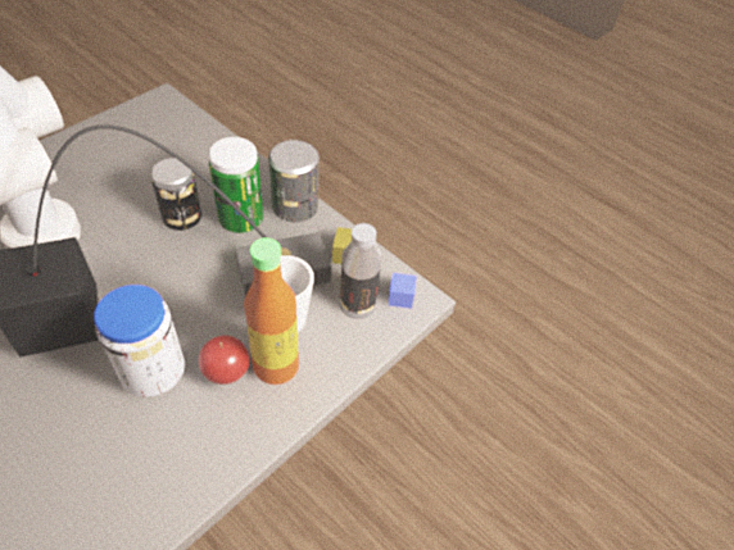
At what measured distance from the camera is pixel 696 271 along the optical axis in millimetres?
2202

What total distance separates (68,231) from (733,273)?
2141 millimetres

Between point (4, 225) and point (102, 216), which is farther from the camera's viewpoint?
point (102, 216)

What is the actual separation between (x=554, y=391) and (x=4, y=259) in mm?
1517

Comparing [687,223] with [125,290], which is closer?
[125,290]

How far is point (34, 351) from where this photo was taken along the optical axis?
81.5cm

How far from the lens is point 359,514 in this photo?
1604mm

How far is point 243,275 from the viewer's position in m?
0.876

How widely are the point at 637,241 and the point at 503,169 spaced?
56.1 centimetres

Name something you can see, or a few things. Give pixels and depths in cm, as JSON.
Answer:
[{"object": "block", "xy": [402, 290], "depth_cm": 88.3}, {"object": "jar", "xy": [176, 195], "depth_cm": 90.8}, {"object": "bottle", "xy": [359, 273], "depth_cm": 80.9}, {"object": "can", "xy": [294, 181], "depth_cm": 92.4}]

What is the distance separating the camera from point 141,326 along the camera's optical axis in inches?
27.64

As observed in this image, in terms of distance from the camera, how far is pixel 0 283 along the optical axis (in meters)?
0.761

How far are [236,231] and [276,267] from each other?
1.066 feet

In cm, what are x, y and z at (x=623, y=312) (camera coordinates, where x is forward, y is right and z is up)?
(206.8, 83.6, -12.2)

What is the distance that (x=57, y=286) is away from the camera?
764mm

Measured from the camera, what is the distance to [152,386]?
772mm

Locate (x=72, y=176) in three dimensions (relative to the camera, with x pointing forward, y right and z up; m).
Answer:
(1.031, -0.479, 0.161)

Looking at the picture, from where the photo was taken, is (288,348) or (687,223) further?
(687,223)
